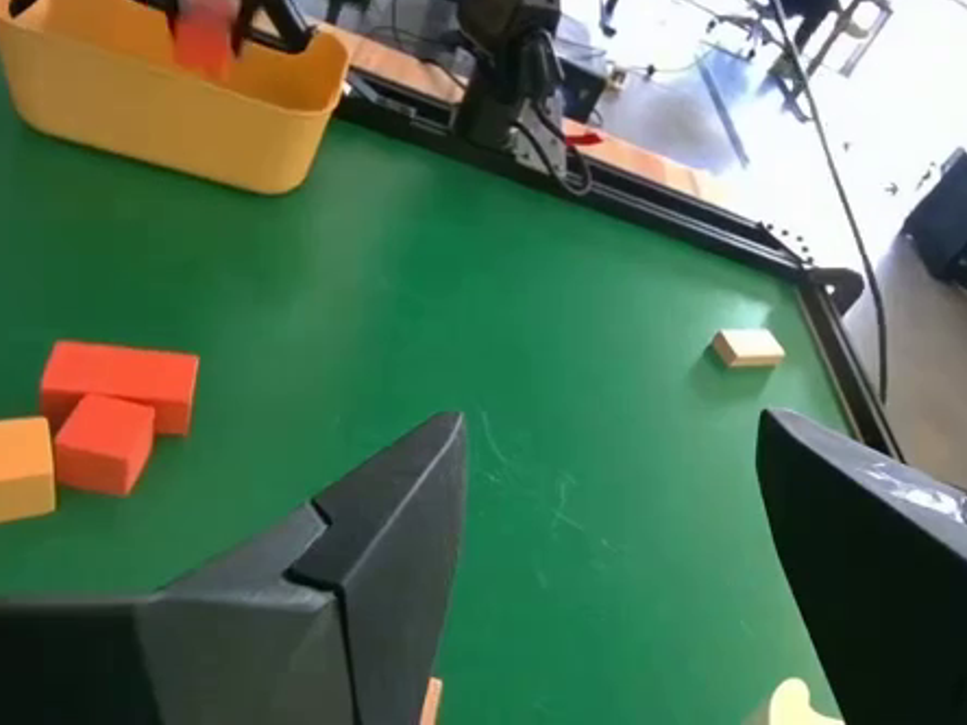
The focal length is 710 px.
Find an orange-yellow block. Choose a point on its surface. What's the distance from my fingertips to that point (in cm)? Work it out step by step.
Where the fingertips would meet: pixel (632, 450), depth ≈ 10.9 cm
Orange-yellow block: pixel (3, 445), depth ≈ 28.0 cm
Forward = object depth - fingertip depth = 28.0 - 10.9 = 17.1 cm
Right of the fingertips ≈ -23.4 cm
Down from the fingertips ≈ 2.8 cm
Total distance = sqrt(forward^2 + right^2 + down^2) = sqrt(17.1^2 + (-23.4)^2 + 2.8^2) = 29.1 cm
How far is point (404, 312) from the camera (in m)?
0.479
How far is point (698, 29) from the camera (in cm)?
471.7
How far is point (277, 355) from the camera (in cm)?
40.8
